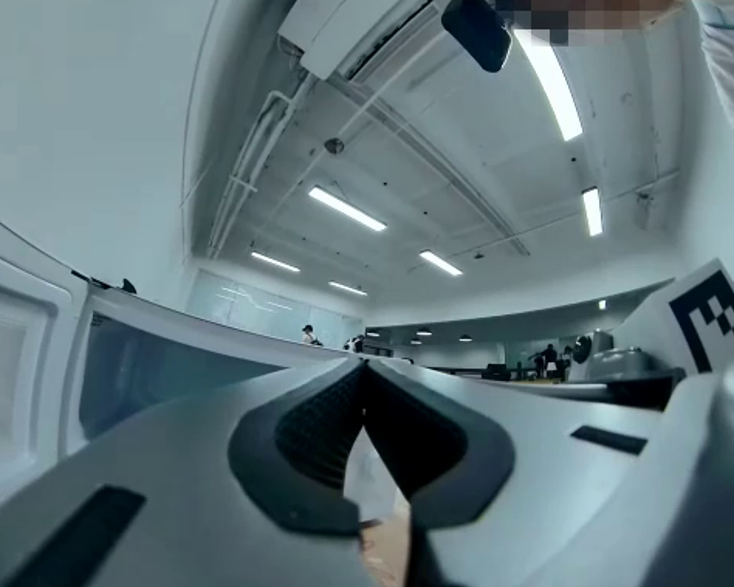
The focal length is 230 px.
[request] Which of these is closer to the viewer: the surface at <219, 188> or the surface at <449, 361>?
[reply] The surface at <219, 188>.
[request] Is the surface at <457, 79> in front of the surface at <370, 460>, as seen from the camera?
[reply] No.
[request] camera to the surface at <377, 228> distance pls
In m, please.
[reply] About 3.30 metres.
[request] Out of the surface at <465, 223> and the surface at <200, 211>, which one is the farther away?
[reply] The surface at <465, 223>.
[request] Measure the straight-line distance from the surface at <465, 223> to the surface at <370, 460>. In m, please.
[reply] About 4.30 metres.
